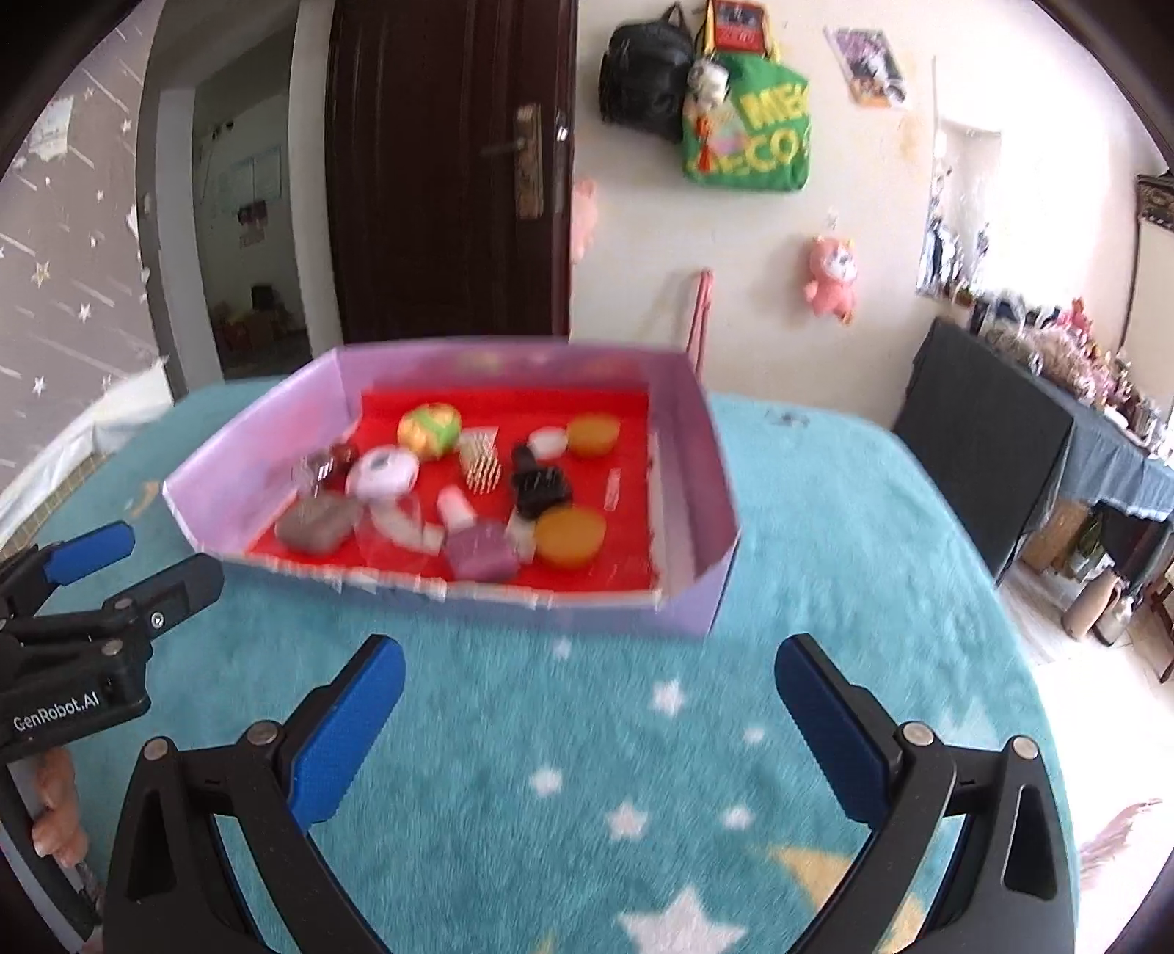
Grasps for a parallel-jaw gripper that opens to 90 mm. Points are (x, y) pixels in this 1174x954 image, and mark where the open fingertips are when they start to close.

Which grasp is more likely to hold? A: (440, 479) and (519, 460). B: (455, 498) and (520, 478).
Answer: A

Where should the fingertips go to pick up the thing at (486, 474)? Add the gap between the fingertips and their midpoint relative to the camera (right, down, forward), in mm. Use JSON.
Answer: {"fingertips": [[448, 478], [511, 462]], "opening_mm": 45, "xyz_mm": [-72, -26, 294]}

